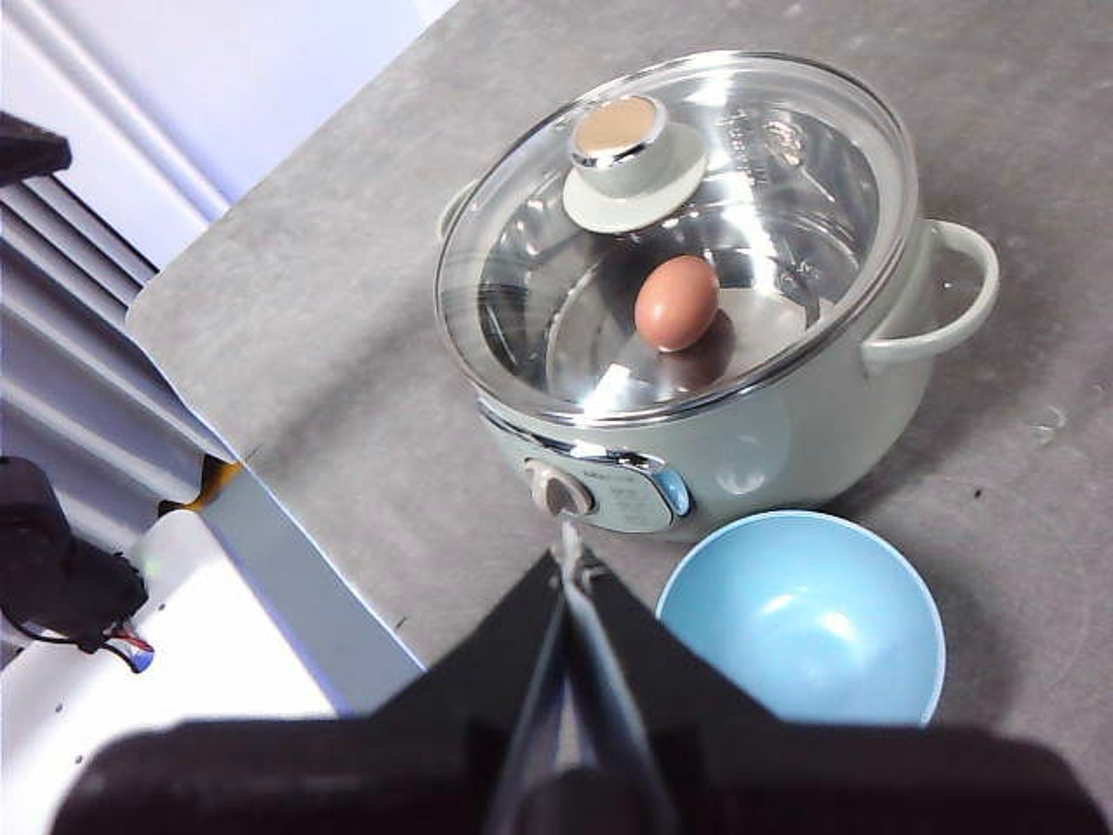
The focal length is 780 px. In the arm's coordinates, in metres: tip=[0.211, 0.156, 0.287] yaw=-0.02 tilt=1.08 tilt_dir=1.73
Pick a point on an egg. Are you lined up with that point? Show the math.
Egg: at (679, 296)
Where the gripper would land if lowered straight down: below the picture
Gap right in the picture: about 0.004 m
Gap up in the picture: about 0.247 m
Picture right, in the arm's axes = (cos(yaw), sin(yaw)) = (cos(-0.02), sin(-0.02)) = (1.000, -0.020)
Picture up, in the arm's axes = (-sin(yaw), cos(yaw)) = (0.020, 1.000)
Move = gap right * picture right + gap up * picture up = 0.004 * (1.000, -0.020) + 0.247 * (0.020, 1.000) = (0.009, 0.247) m
Target = tip + move = (0.211, 0.156) + (0.009, 0.247) = (0.220, 0.403) m
Length of the move = sqrt(0.009^2 + 0.247^2) = 0.247 m
Lined up (within 0.02 m)? 0.247 >= 0.02, so no
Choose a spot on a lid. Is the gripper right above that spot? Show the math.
Lid: at (762, 166)
Where the gripper would land if lowered straight down: below the picture
Gap right in the picture: about 0.060 m
Gap up in the picture: about 0.318 m
Picture right, in the arm's axes = (cos(yaw), sin(yaw)) = (cos(-0.02), sin(-0.02)) = (1.000, -0.020)
Picture up, in the arm's axes = (-sin(yaw), cos(yaw)) = (0.020, 1.000)
Move = gap right * picture right + gap up * picture up = 0.060 * (1.000, -0.020) + 0.318 * (0.020, 1.000) = (0.066, 0.317) m
Target = tip + move = (0.211, 0.156) + (0.066, 0.317) = (0.277, 0.473) m
Length of the move = sqrt(0.066^2 + 0.317^2) = 0.324 m
Lined up (within 0.02 m)? 0.324 >= 0.02, so no
